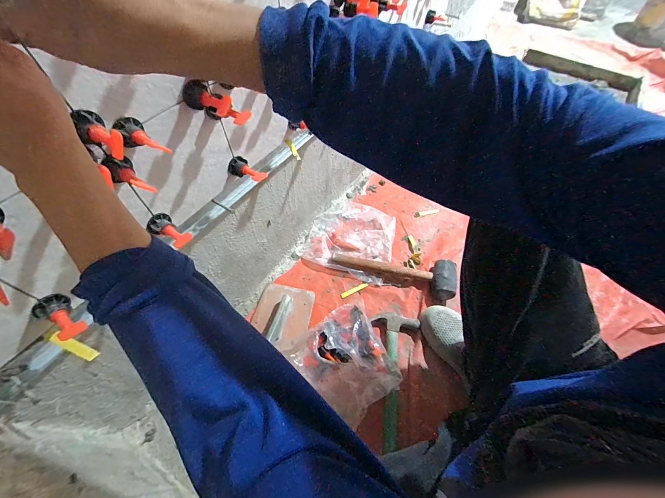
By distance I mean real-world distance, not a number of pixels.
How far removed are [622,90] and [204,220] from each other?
1711 mm

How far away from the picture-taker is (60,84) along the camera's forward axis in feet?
0.85

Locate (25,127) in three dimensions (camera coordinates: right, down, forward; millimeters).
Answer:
(-194, -77, 187)

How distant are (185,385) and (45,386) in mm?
347

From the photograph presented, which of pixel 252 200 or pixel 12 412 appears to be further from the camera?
pixel 252 200

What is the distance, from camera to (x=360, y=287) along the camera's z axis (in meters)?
0.80

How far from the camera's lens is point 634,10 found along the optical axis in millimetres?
1562

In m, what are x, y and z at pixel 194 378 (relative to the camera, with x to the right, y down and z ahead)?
(-0.105, 0.099, 0.226)

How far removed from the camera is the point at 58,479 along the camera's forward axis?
353 millimetres

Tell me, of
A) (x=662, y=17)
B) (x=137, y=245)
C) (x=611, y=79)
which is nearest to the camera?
(x=137, y=245)

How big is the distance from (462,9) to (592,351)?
118.1cm

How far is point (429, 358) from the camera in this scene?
695 millimetres

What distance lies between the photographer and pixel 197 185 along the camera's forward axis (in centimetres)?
43.5

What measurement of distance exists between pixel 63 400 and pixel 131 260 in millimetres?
391

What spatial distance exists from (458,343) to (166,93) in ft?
2.23

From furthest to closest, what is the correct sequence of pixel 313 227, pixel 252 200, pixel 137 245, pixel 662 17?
1. pixel 662 17
2. pixel 313 227
3. pixel 252 200
4. pixel 137 245

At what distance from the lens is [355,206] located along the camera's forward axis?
928mm

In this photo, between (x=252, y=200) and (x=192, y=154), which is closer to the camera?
(x=192, y=154)

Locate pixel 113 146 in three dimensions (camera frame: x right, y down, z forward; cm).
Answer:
(-20.6, -9.6, 27.8)

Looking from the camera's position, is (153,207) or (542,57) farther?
(542,57)

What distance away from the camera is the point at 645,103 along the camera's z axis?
1.26 meters

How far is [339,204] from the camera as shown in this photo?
92.2 centimetres

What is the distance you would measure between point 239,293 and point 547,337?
0.61 meters
